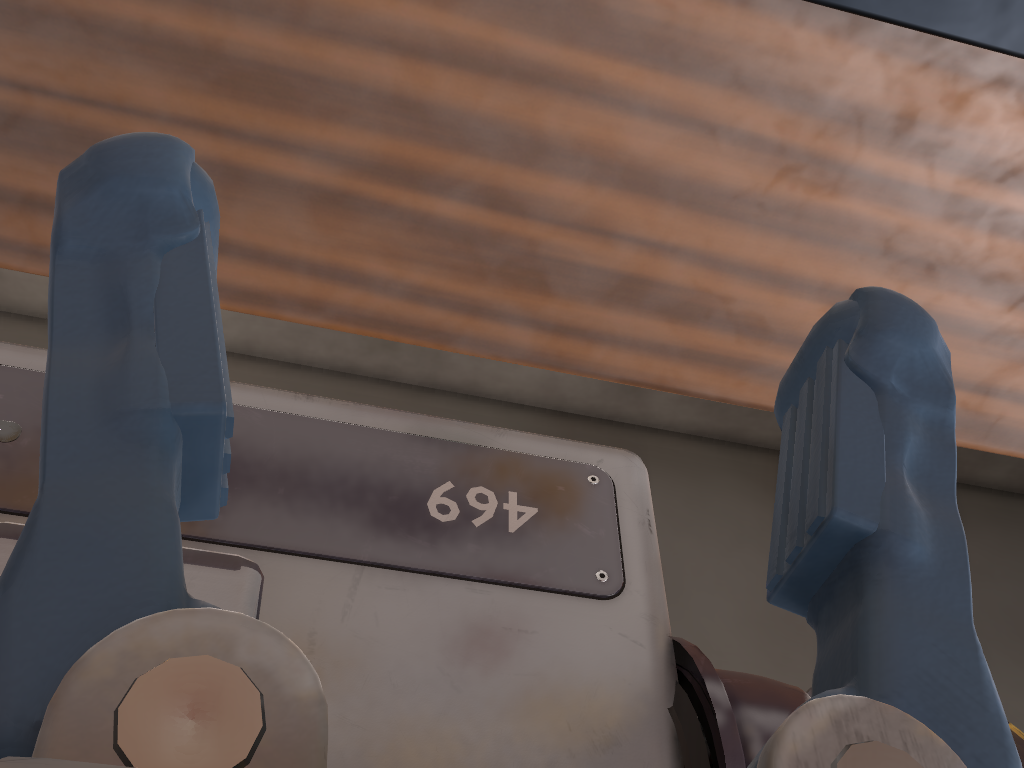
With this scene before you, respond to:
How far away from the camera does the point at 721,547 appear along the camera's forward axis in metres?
1.692

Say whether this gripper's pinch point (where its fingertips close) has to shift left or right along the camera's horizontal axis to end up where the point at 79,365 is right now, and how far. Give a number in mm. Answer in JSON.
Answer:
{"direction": "left", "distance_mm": 39}

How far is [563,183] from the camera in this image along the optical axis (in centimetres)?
62.0

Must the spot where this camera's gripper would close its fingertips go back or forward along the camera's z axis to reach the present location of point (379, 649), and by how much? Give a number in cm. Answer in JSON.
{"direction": "forward", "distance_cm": 13.3}

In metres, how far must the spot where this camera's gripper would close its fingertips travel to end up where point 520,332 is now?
0.581

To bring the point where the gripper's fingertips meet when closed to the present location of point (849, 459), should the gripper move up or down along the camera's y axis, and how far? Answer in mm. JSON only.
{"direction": "down", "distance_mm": 20}

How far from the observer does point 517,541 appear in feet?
0.956

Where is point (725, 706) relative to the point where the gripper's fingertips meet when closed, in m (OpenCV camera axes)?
(0.053, 0.094, 0.124)

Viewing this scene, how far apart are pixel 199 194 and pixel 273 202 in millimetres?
547

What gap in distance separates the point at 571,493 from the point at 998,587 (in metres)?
1.754

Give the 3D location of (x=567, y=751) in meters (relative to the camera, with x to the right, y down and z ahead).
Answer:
(0.014, 0.093, 0.248)

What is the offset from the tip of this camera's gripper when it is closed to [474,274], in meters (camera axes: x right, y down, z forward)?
(-0.027, -0.063, 0.546)

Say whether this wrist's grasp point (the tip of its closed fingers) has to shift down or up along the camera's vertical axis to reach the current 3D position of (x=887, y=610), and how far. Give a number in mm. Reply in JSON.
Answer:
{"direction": "down", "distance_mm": 33}

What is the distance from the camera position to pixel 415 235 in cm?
64.6

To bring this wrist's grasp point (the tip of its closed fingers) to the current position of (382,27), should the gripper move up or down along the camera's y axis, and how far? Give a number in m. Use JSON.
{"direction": "up", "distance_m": 0.189}

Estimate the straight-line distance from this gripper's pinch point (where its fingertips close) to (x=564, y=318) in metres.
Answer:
0.575

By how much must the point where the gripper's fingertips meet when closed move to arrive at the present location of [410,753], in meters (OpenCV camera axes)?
(-0.026, 0.103, 0.115)

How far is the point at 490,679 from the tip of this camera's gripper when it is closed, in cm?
16.3

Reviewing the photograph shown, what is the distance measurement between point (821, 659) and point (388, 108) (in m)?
0.537

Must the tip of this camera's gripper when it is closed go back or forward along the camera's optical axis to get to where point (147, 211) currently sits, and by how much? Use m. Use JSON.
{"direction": "back", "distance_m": 0.024}
